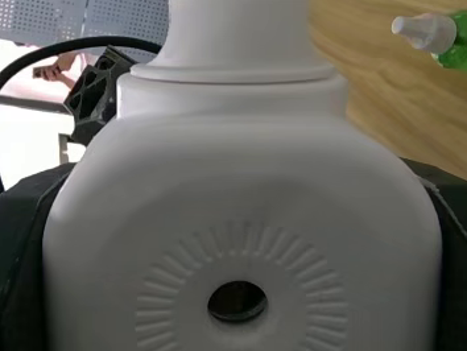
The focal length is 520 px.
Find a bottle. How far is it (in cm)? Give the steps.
Location: (465, 41)
Edge pixels: (442, 65), (453, 13)
Size in the image = sqrt((453 - 442)^2 + (65 - 13)^2) = 53 px
True size ≈ 3.9 cm
Depth = focal length * true size / size in the image = 520 * 3.9 / 53 = 38.3 cm
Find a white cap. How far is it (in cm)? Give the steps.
Location: (430, 32)
Edge pixels: (395, 33), (455, 33)
Size in the image = 455 - 395 = 60 px
True size ≈ 4.1 cm
Depth = focal length * true size / size in the image = 520 * 4.1 / 60 = 35.5 cm
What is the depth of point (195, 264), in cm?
7.0
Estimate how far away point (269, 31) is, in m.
0.07
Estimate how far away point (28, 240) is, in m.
0.07
